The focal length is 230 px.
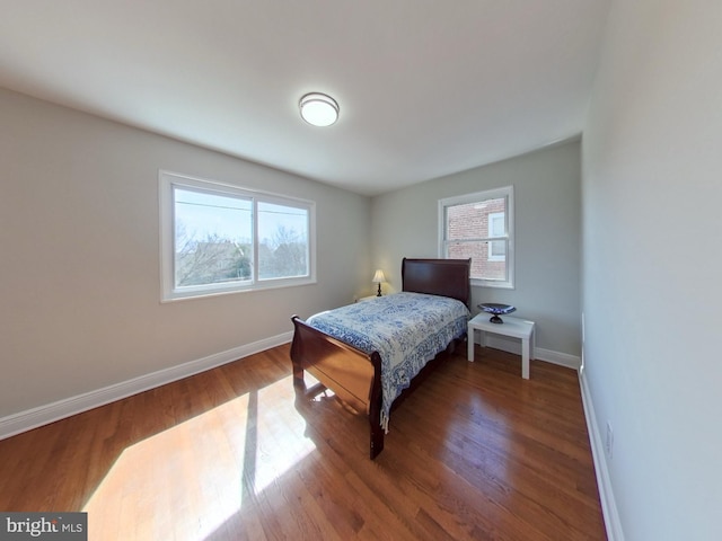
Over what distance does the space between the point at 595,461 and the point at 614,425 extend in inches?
22.1

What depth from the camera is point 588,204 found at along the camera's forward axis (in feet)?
6.05

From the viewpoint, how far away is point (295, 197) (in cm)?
335

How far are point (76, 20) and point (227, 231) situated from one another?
1.80 meters

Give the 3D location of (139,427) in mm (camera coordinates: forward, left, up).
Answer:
(1758, 1671, -1186)

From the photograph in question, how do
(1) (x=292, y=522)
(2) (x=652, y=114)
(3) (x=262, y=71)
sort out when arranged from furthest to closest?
(3) (x=262, y=71) → (1) (x=292, y=522) → (2) (x=652, y=114)

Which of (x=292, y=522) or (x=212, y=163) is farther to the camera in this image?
(x=212, y=163)

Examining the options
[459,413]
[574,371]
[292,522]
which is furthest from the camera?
[574,371]

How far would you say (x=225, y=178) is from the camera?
2.70 metres

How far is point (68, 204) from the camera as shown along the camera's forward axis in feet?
6.07

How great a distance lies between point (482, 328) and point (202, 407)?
2.82 meters

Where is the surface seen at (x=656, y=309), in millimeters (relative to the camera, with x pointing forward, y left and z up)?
(689, -872, -115)

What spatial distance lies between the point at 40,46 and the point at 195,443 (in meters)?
2.60

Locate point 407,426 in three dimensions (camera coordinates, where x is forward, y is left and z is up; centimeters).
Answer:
(176, -35, -118)

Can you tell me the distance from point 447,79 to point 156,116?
235cm

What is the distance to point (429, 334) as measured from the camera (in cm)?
219

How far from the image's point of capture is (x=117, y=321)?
2.10 metres

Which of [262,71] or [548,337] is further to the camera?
[548,337]

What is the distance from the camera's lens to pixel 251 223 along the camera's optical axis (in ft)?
9.80

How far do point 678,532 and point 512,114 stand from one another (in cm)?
246

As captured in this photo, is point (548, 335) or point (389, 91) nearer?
point (389, 91)

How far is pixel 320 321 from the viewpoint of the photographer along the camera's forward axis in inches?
86.4

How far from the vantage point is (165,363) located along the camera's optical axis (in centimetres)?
235
